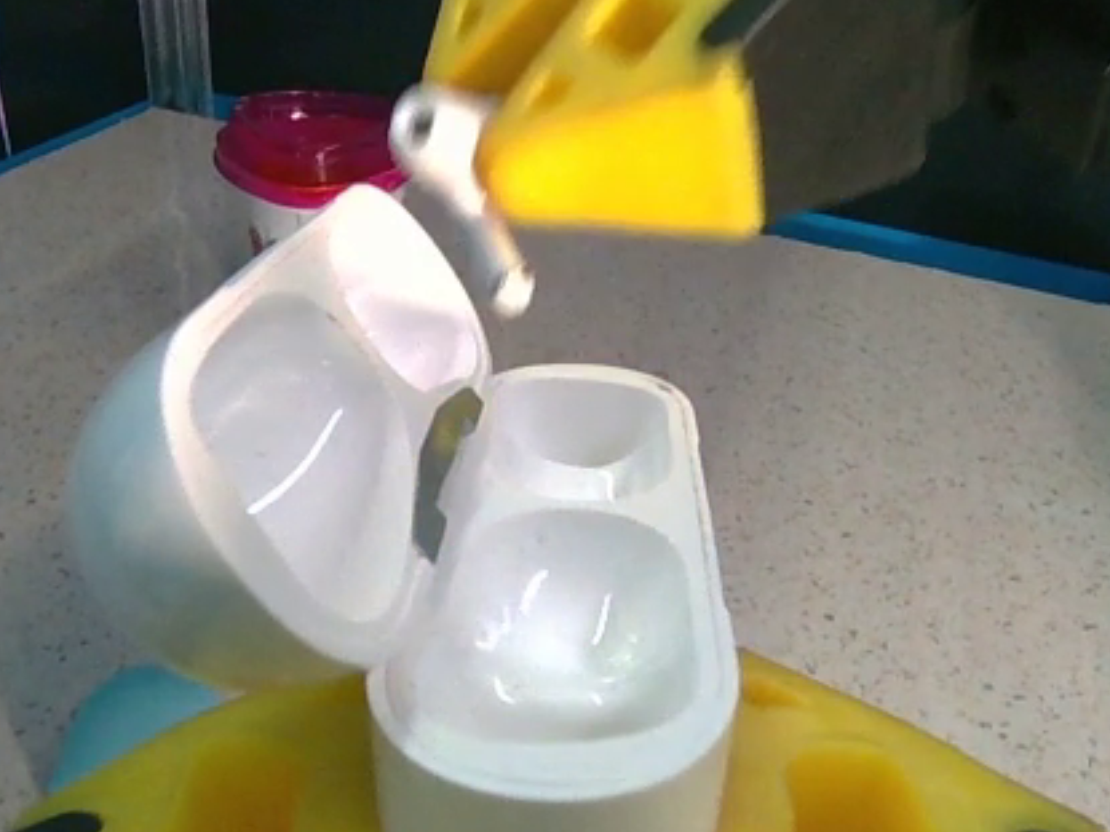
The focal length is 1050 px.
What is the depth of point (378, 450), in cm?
7.0
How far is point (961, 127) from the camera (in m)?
0.684
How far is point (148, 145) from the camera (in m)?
0.731
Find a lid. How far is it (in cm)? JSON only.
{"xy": [239, 504], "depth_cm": 5.2}
